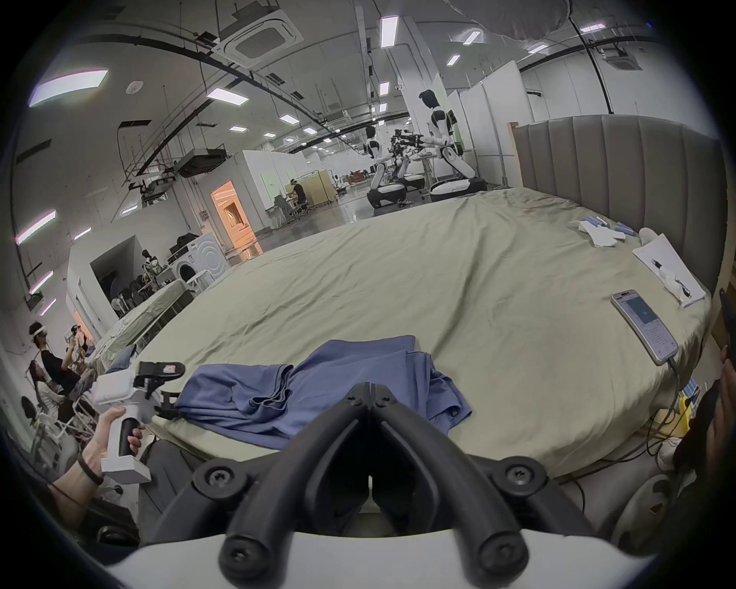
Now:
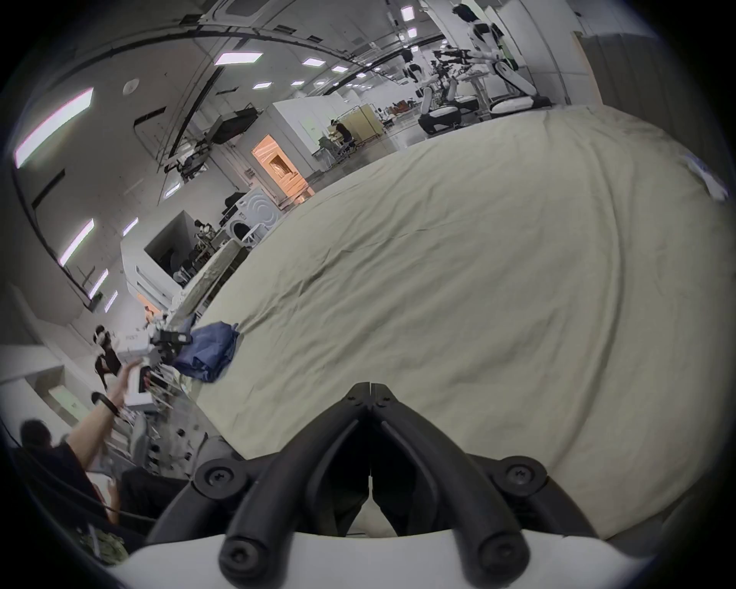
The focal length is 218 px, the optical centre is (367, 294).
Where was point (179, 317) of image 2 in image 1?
[118, 344]
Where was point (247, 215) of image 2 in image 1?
[195, 258]
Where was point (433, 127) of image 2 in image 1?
[379, 202]
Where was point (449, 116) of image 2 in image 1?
[395, 193]
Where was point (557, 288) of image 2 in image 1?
[432, 348]
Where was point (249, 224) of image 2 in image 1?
[196, 268]
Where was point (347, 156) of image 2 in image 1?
[297, 217]
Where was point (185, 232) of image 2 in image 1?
[131, 259]
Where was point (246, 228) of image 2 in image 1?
[192, 271]
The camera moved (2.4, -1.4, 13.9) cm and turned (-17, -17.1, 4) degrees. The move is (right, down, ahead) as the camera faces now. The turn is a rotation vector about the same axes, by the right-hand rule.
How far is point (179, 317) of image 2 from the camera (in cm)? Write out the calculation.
Match in image 1: (118, 344)
Lens distortion: too large to triangulate
Depth: about 128.2 cm
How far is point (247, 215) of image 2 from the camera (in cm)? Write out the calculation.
Match in image 1: (195, 258)
Lens distortion: too large to triangulate
Depth: about 234.3 cm
